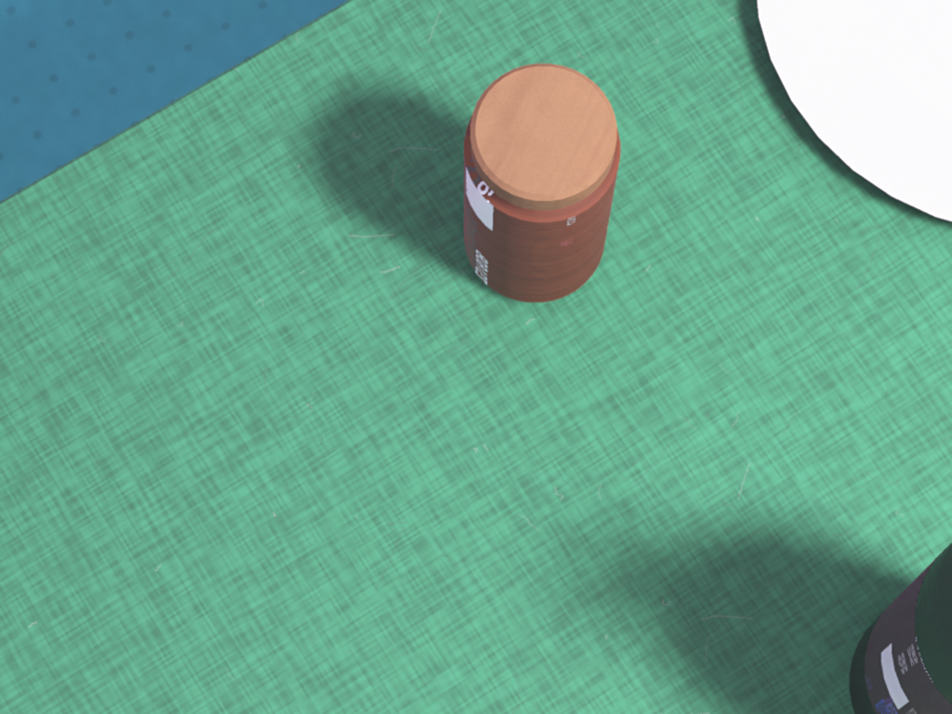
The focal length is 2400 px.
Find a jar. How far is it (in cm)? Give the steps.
Location: (539, 181)
Edge pixels: (464, 183), (614, 183)
Apparent size = 614 − 464 = 150 px
Actual size ≈ 5.9 cm
Distance from the camera = focal length × actual size / apparent size = 2400 × 5.9 / 150 = 94.4 cm
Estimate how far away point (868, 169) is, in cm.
103.1
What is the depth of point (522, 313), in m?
1.032
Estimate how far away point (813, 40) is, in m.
1.053
